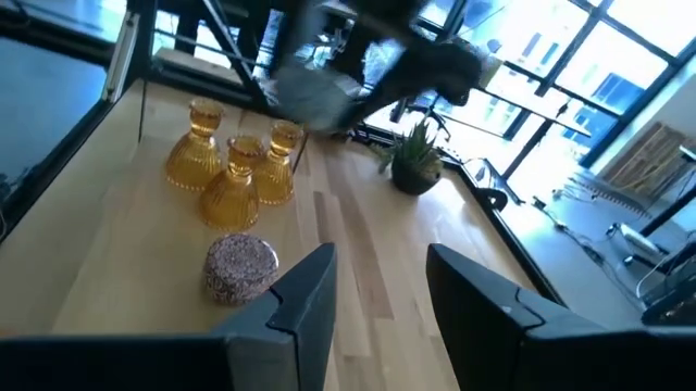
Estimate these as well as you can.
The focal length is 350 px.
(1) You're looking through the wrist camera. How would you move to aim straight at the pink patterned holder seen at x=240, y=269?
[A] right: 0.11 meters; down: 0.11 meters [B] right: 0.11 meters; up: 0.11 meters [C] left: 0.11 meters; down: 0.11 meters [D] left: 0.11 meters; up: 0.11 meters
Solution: C
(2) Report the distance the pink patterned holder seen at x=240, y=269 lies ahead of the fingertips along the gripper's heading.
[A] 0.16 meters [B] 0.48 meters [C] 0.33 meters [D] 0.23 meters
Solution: A
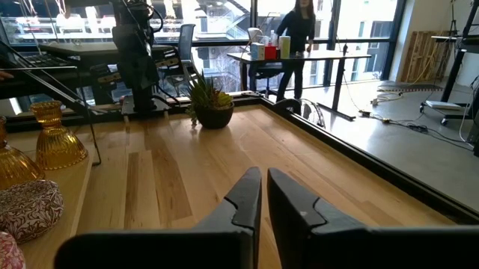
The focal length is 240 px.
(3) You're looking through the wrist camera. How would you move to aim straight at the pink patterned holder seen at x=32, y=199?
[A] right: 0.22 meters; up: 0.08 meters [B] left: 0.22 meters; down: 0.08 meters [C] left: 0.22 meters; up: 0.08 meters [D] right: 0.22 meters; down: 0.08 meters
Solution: B
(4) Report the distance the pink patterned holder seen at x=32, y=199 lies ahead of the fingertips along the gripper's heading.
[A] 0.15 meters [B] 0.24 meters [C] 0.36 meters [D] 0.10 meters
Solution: D
